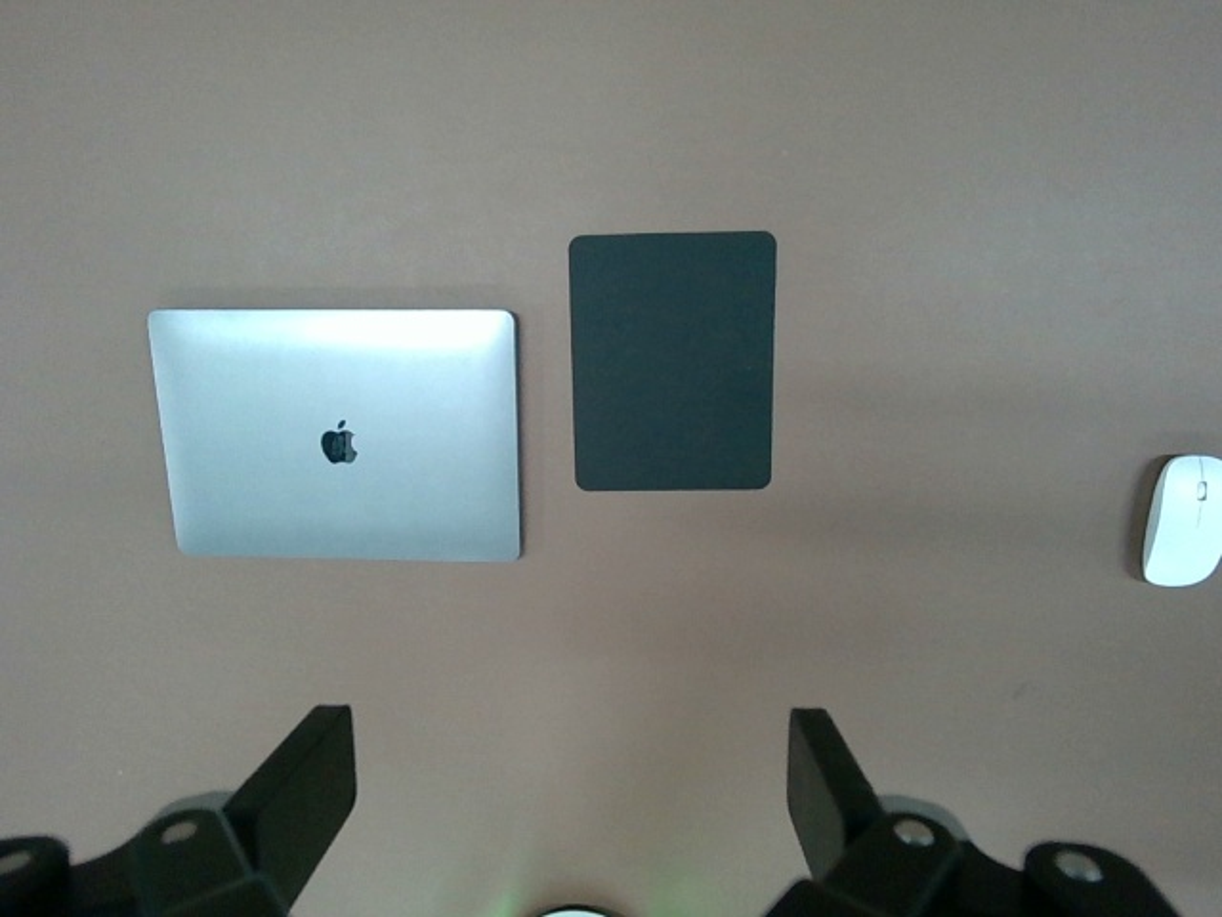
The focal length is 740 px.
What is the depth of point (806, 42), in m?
0.550
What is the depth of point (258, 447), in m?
0.622
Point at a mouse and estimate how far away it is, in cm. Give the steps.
Position in the image: (1184, 516)
Endpoints: (1180, 455), (1180, 587)
Apparent span = 587 − 455 = 132 px
Actual span ≈ 11.3 cm
Distance from the camera = focal length × actual span / apparent span = 740 × 11.3 / 132 = 63.3 cm
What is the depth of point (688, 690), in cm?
66.5
